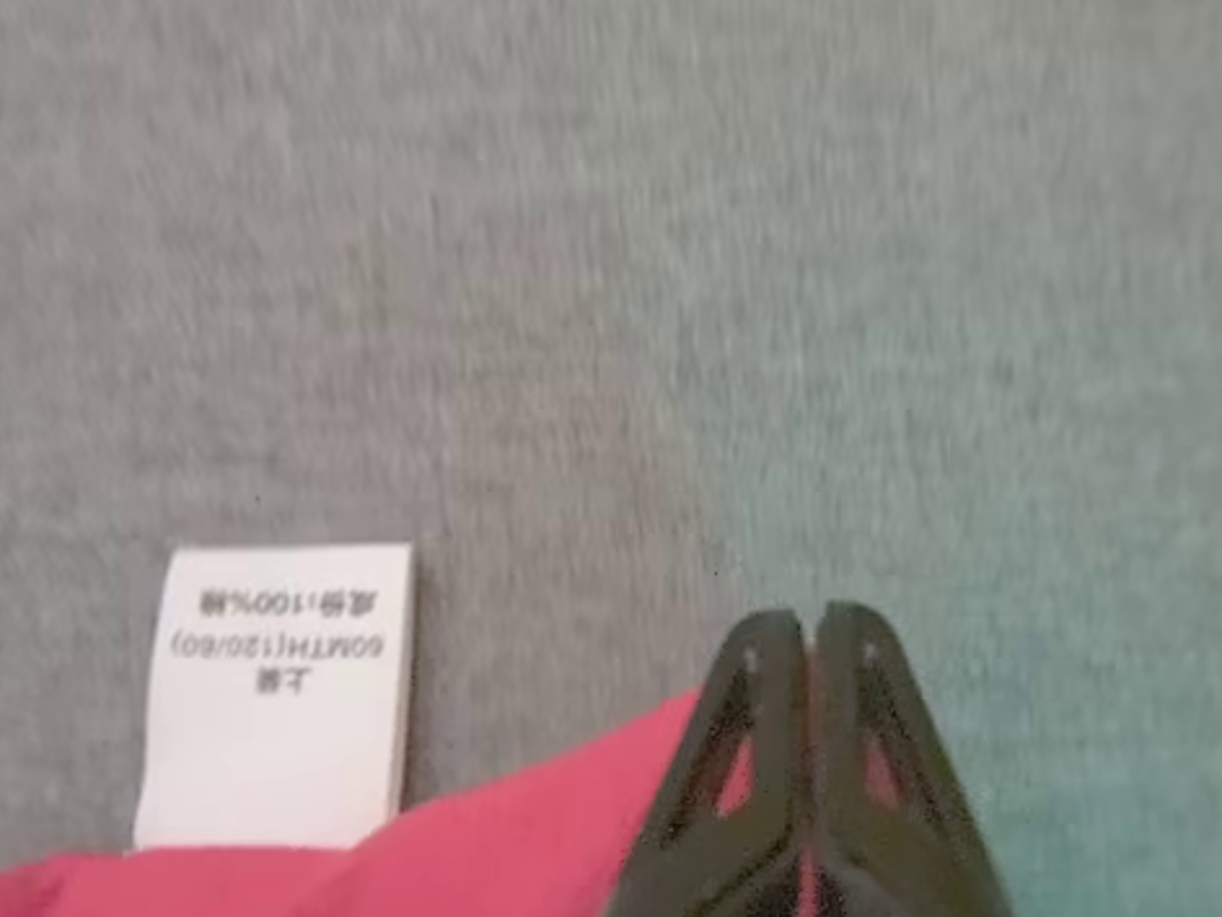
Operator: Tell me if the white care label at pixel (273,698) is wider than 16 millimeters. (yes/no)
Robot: yes
